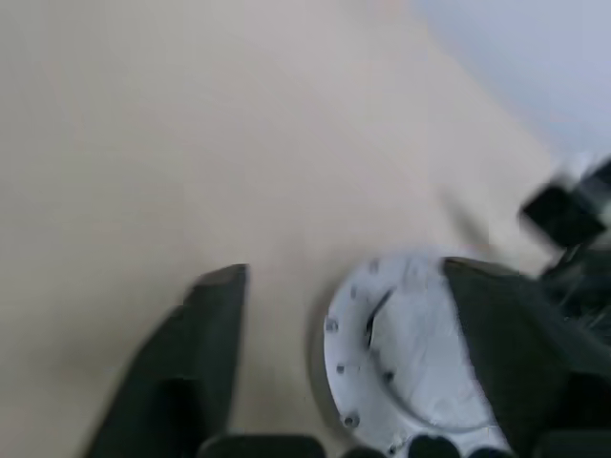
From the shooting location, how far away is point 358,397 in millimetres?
148

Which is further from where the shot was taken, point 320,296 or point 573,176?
point 573,176

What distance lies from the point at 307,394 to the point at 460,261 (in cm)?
8.4

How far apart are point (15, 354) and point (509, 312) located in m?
0.128

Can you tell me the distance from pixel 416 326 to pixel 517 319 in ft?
0.301

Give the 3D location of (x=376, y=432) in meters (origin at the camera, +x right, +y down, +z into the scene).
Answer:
(0.027, 0.078, 0.144)

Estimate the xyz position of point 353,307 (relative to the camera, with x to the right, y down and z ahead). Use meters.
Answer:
(0.021, 0.033, 0.163)

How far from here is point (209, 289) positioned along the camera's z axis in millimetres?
82

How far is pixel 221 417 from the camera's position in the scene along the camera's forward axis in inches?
2.86

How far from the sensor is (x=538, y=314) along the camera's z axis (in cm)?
6.9

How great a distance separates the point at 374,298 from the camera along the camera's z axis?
0.543ft

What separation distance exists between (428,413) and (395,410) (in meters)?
0.012

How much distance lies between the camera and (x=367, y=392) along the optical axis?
149mm

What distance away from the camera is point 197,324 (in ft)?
0.234

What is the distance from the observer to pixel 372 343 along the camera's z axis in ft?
0.509

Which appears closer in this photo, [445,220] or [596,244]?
[596,244]

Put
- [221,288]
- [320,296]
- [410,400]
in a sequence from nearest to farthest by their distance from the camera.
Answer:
[221,288] < [410,400] < [320,296]
